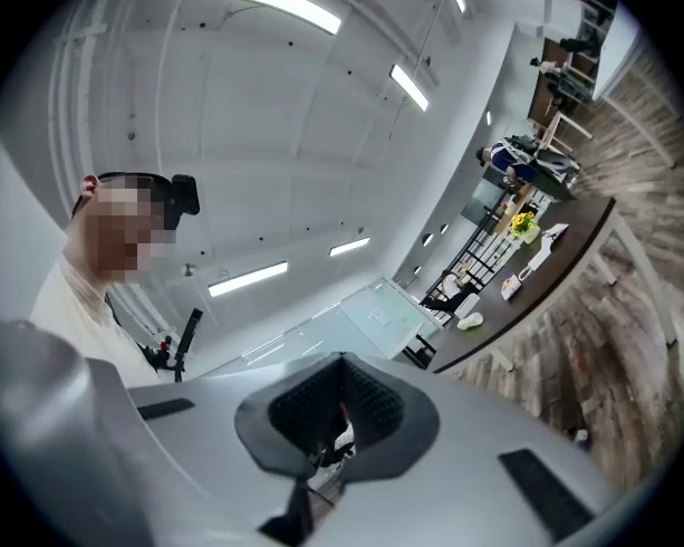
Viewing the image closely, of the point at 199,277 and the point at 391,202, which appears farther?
the point at 391,202

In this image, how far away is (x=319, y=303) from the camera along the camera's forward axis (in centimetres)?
396.1

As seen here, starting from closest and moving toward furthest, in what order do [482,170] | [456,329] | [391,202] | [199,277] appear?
[456,329] < [199,277] < [391,202] < [482,170]

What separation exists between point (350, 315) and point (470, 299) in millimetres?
3011

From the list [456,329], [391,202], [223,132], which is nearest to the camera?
[456,329]

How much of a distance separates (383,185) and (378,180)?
294 mm

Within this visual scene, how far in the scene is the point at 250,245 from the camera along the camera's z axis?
3003 millimetres

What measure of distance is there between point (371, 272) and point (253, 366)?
411.8cm

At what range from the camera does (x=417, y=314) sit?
15.189 ft

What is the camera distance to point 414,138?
344.4 cm

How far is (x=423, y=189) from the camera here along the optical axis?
380.2 cm

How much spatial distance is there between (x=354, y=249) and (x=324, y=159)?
2.734 metres

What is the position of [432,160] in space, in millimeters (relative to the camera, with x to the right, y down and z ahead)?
(2223, -2786, 3398)

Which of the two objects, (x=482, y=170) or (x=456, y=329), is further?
(x=482, y=170)

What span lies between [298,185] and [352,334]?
3230mm

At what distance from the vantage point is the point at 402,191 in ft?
13.766

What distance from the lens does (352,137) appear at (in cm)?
285.5

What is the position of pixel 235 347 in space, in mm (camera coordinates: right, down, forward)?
(-1912, 1345, 2628)

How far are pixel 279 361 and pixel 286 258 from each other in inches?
81.16

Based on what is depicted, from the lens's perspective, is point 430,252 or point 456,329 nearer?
point 456,329

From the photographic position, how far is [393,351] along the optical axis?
10.084 ft

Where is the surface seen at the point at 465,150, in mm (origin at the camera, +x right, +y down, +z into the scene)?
(2803, -2788, 2787)

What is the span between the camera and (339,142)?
2792 millimetres
